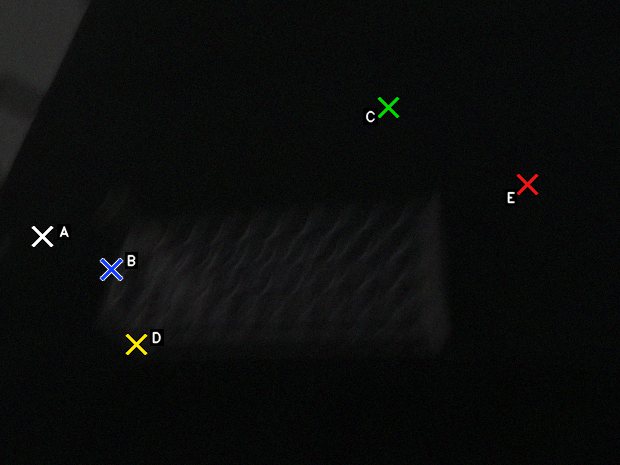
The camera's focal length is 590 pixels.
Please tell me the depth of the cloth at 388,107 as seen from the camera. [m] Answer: Close to 0.582 m.
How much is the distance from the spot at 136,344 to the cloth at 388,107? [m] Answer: About 0.324 m apart.
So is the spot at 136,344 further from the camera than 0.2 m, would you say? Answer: Yes
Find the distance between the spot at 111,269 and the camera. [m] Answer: I'd say 0.565 m.
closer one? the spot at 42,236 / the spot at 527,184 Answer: the spot at 527,184
